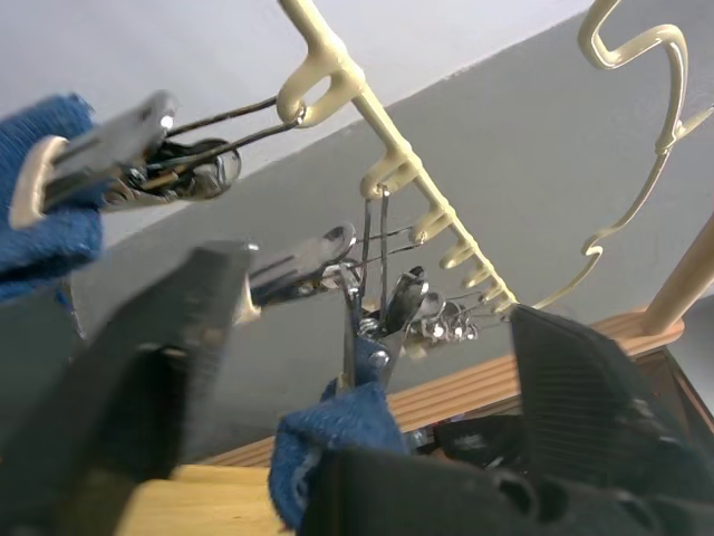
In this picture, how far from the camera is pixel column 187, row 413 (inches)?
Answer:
It's roughly 2.6 in from the lens.
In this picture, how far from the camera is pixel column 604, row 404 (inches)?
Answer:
It's roughly 2.7 in from the lens.
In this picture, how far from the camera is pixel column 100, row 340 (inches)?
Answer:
It's roughly 2.5 in from the lens.
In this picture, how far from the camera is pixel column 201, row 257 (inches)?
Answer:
It's roughly 3.4 in from the lens.
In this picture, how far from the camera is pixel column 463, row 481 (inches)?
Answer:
It's roughly 1.7 in from the lens.
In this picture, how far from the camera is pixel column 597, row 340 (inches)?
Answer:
It's roughly 3.3 in from the lens.
